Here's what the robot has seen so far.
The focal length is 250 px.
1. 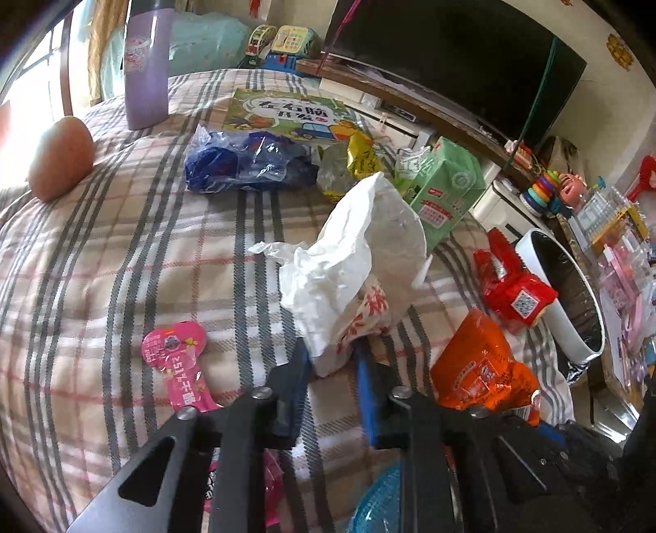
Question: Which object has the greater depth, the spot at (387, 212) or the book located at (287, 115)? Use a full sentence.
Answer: Looking at the spot at (387, 212) and the book located at (287, 115), the one further back is the book located at (287, 115).

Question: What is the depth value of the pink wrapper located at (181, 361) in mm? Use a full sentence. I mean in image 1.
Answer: The image puts the pink wrapper located at (181, 361) at a depth of 102 millimeters.

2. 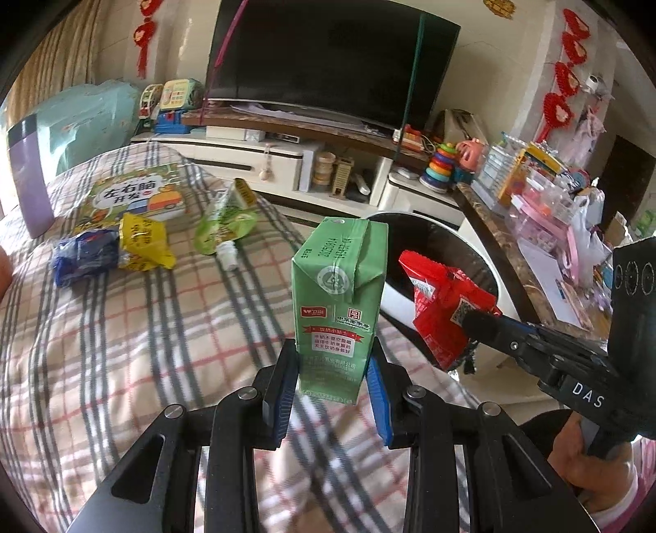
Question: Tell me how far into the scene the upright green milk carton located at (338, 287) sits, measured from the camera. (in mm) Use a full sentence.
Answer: The distance from the camera to the upright green milk carton located at (338, 287) comes out to 81 millimeters.

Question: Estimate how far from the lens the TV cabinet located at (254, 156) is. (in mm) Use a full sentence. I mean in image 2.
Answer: The TV cabinet located at (254, 156) appears at a camera distance of 1039 millimeters.

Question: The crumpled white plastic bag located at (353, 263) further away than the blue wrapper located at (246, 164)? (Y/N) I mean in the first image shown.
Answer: N

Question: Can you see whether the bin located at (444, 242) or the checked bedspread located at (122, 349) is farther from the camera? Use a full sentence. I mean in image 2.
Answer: When the bin located at (444, 242) and the checked bedspread located at (122, 349) are compared by camera distance, the farther is the bin.

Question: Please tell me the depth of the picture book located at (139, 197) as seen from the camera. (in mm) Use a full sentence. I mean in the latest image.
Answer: The camera sees the picture book located at (139, 197) at a depth of 246 millimeters.

